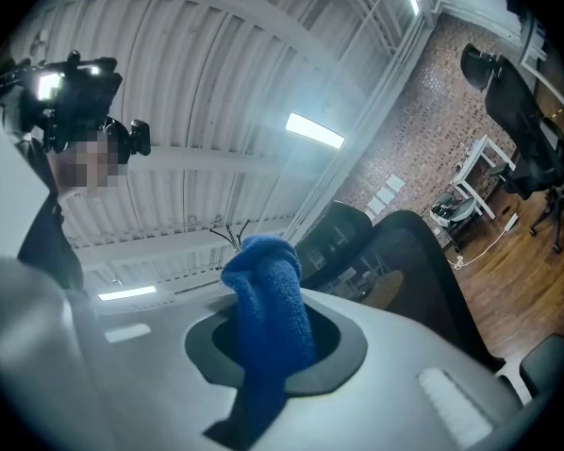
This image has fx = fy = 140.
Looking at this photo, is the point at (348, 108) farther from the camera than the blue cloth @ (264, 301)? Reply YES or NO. YES
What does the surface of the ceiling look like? The ceiling is pale and ribbed, with long parallel ridges like corrugated metal.
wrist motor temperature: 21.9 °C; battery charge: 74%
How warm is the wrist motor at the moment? The wrist motor is at 21.9 °C.
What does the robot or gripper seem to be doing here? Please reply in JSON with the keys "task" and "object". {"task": "handling a piece of fabric", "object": "blue cloth"}
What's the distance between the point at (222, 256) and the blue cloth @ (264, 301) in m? 4.1 m
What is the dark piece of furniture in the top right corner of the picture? It's a black office chair.
